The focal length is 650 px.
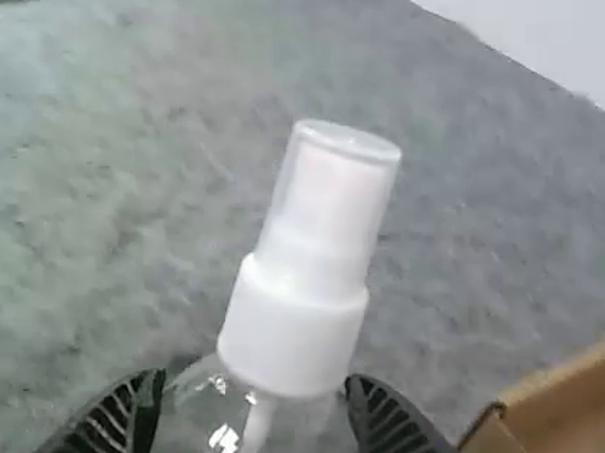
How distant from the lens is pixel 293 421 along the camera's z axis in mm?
116

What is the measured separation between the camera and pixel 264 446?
11.5 cm

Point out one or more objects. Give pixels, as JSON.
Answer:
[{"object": "clear bottle", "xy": [301, 297]}]

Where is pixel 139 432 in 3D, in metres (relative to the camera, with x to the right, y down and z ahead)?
(-0.027, 0.035, 0.108)

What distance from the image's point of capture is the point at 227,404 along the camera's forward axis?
0.116m

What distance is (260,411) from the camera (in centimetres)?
11.5

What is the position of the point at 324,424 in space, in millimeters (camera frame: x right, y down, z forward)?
(4, 37, 118)

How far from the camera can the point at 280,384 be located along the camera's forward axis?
11.4 centimetres

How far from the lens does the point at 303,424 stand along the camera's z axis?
117 millimetres

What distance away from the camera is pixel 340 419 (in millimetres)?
120

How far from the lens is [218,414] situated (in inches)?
4.55
